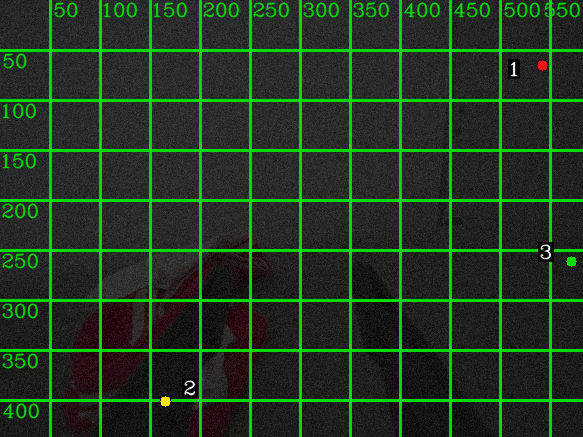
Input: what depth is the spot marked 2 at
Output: 5.8 cm
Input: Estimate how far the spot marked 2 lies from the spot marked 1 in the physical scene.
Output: 71.2 cm
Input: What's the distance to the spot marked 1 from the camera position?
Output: 51.5 cm
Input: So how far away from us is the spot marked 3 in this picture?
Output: 29.6 cm
